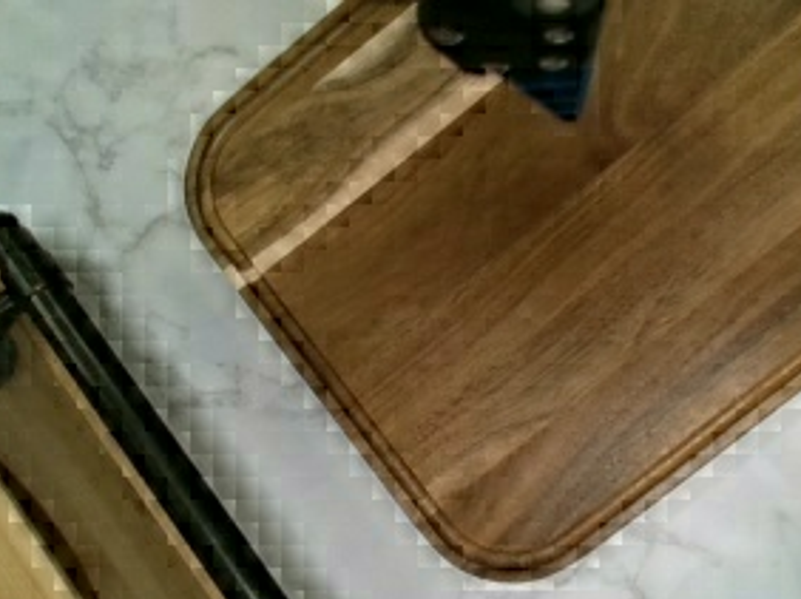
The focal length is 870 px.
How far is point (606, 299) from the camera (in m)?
0.45
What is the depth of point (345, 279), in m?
0.47
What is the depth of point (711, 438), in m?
0.44
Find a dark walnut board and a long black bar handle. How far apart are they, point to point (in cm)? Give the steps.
Dark walnut board: pixel (600, 299), depth ≈ 45.2 cm
Long black bar handle: pixel (146, 438), depth ≈ 39.2 cm
Gap across the image ≈ 21.7 cm
Depth gap = 45.2 - 39.2 = 6.0 cm
Straight-line distance = √(gap across the image² + depth gap²) = √(21.7² + 6.0²) = 22.5 cm
